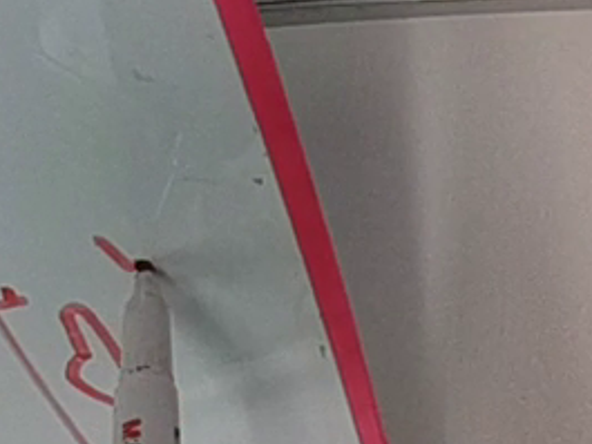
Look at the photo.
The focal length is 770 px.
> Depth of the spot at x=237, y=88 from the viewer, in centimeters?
12.2 cm
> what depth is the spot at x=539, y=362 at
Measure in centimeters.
30.4 cm
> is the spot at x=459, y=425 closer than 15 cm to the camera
no
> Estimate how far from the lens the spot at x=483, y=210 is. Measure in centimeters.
34.3 cm
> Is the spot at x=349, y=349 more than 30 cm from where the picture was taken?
no
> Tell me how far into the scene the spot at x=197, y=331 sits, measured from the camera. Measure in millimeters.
151 mm
